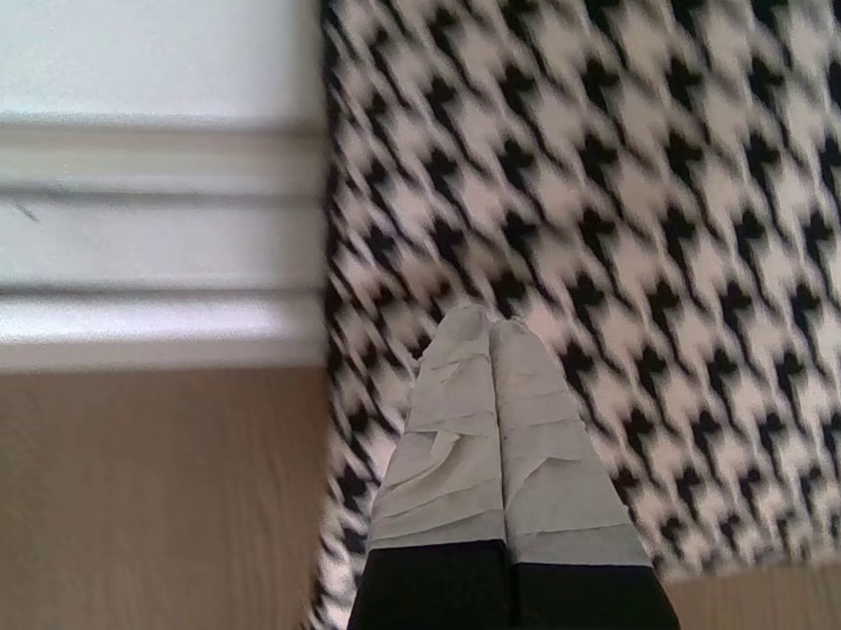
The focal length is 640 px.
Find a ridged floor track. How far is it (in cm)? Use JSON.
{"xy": [92, 244], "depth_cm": 26.7}
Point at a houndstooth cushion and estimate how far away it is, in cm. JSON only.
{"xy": [724, 244], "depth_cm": 18.9}
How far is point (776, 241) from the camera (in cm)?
19.0
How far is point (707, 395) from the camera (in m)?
0.202
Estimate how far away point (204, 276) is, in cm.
27.7
